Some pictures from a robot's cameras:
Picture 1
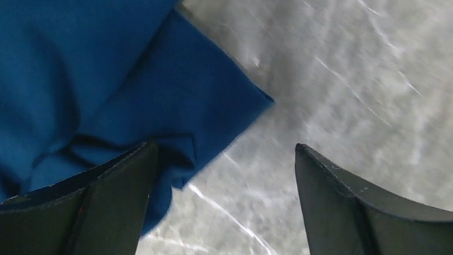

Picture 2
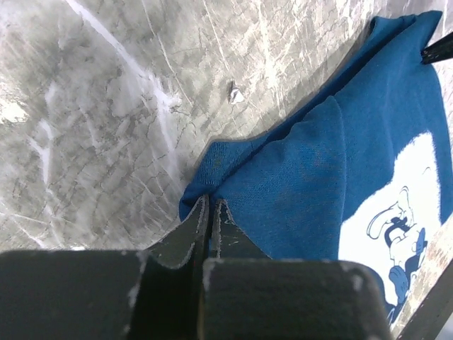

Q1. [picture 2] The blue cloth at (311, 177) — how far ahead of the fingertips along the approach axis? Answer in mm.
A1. The blue cloth at (311, 177) is 21 mm ahead.

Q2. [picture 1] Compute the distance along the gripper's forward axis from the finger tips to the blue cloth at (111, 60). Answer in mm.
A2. 19 mm along the approach axis.

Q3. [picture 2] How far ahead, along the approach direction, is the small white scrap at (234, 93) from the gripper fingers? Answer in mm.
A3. I'd say 48 mm.

